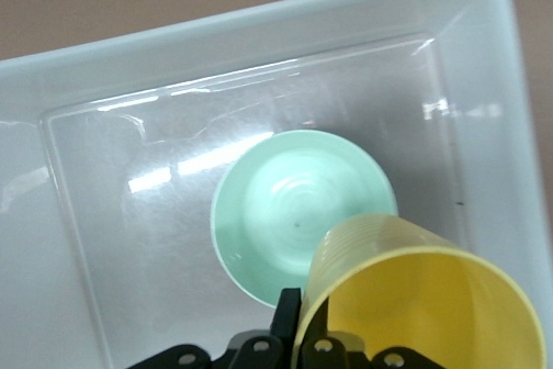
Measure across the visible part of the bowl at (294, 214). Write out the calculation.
Real size ~ 12.5 cm
Edges: (220, 263), (362, 150)
Apparent size = sqrt((362 - 220)**2 + (263 - 150)**2) = 181 px
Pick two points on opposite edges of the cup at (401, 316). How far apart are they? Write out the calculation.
Real size ~ 7.5 cm
Edges: (301, 317), (537, 315)
Apparent size = sqrt((537 - 301)**2 + (317 - 315)**2) = 236 px
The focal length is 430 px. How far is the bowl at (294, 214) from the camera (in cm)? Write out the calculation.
Distance = focal length * real size / apparent size = 430 * 12.5 / 181 = 29.7 cm
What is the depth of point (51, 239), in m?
0.321
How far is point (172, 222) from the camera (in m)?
0.323
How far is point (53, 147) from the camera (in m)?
0.318
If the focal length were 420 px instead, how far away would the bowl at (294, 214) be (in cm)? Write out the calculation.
Distance = focal length * real size / apparent size = 420 * 12.5 / 181 = 29.0 cm
